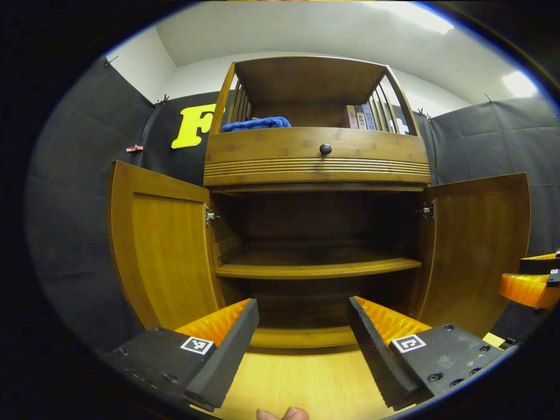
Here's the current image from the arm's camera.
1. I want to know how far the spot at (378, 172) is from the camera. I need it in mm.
Roughly 381 mm from the viewpoint.
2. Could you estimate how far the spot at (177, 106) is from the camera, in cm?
Roughly 88.7 cm.
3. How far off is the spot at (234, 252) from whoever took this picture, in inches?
Approximately 23.7 in.
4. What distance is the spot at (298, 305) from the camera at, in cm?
The spot at (298, 305) sits about 70.5 cm away.
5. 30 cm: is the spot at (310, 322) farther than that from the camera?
Yes.
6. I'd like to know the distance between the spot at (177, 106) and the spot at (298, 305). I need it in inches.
Straight line: 56.6 in.
